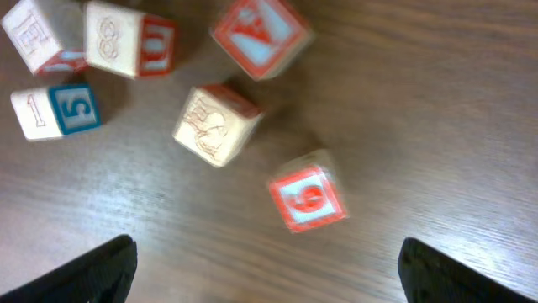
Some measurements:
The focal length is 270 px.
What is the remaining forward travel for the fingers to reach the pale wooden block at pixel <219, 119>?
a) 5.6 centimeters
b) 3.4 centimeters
a

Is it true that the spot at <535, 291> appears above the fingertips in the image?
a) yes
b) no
b

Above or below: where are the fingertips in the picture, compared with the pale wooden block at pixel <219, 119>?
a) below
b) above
a

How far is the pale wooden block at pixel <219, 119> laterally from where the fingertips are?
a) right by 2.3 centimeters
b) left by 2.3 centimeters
b

